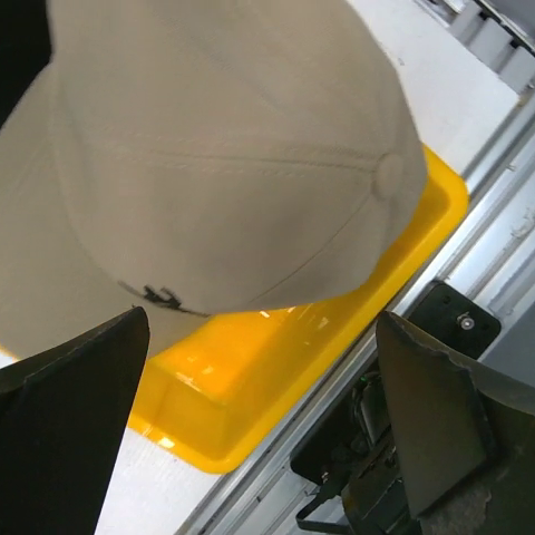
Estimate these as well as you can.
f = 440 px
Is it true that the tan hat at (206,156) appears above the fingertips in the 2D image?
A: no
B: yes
B

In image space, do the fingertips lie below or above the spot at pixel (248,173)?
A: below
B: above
A

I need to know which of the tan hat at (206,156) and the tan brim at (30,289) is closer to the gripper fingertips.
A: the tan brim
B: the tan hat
B

